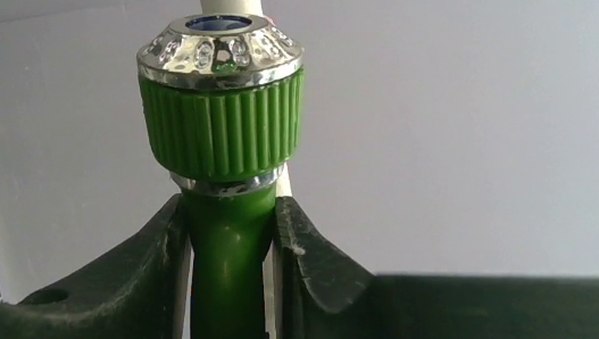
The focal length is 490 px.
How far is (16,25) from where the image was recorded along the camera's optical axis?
0.60m

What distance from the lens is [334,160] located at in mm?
668

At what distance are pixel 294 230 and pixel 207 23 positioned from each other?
0.172 ft

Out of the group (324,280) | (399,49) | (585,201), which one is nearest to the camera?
(324,280)

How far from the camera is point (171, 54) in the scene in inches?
4.09

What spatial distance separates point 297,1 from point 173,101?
569 millimetres

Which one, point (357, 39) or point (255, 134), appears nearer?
point (255, 134)

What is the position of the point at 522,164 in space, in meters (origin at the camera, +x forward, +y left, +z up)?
(0.694, -0.300, 0.008)

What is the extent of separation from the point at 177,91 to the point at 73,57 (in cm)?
58.9

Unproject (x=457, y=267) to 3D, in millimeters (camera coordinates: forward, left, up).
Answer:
(705, -216, -134)

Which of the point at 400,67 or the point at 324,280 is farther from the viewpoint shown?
the point at 400,67

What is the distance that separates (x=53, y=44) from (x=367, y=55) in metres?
0.41

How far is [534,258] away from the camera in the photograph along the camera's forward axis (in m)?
0.71

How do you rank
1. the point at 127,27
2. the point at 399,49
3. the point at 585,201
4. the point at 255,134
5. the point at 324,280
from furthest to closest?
the point at 585,201 → the point at 399,49 → the point at 127,27 → the point at 255,134 → the point at 324,280

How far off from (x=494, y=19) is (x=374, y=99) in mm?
190

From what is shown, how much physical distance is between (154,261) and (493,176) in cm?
66.7

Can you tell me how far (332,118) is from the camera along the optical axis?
0.66 metres

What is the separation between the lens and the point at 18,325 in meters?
0.04

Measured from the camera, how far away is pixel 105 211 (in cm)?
64.5

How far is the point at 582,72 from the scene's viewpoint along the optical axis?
2.245ft

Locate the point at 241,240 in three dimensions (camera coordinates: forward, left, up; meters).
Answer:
(0.123, 0.015, -0.018)

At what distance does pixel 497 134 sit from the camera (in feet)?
2.25

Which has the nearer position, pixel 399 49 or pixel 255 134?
pixel 255 134
